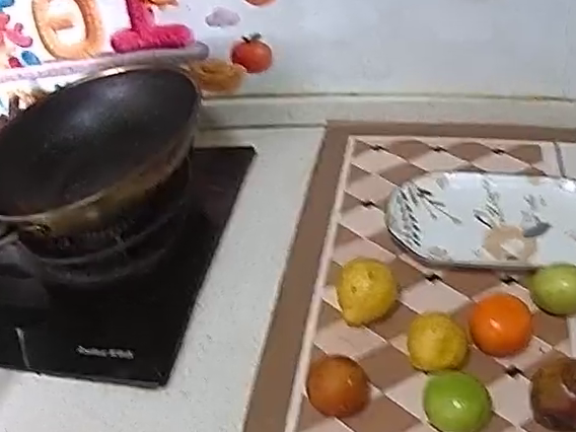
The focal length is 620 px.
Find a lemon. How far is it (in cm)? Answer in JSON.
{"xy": [437, 340], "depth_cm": 55.8}
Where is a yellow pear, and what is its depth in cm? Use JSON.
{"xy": [366, 289], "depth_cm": 59.9}
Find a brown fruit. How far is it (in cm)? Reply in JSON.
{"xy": [339, 385], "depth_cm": 53.5}
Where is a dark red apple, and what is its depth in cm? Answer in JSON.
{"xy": [564, 393], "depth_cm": 50.8}
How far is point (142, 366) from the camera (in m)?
0.601
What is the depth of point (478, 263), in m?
0.653
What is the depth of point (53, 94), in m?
0.741
